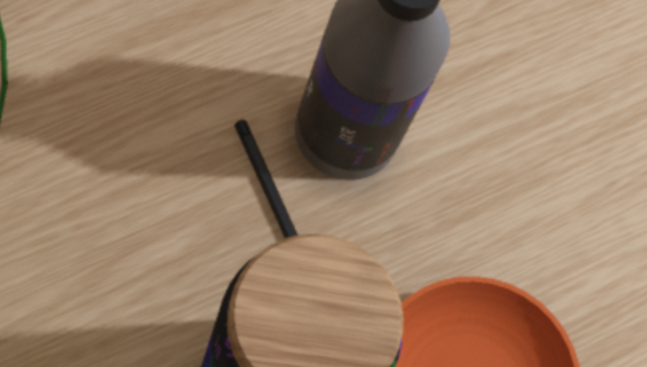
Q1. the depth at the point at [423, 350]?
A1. Approx. 80.5 cm

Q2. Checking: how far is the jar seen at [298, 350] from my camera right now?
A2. Approx. 64.4 cm

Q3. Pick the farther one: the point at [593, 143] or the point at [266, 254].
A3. The point at [593, 143]

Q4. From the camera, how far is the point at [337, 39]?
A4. Approx. 72.0 cm

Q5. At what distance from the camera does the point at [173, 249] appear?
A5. Approx. 80.8 cm

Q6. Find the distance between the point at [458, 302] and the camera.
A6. Approx. 80.7 cm

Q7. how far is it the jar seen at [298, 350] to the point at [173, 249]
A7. Approx. 18.1 cm

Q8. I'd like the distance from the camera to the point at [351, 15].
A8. Approx. 71.0 cm

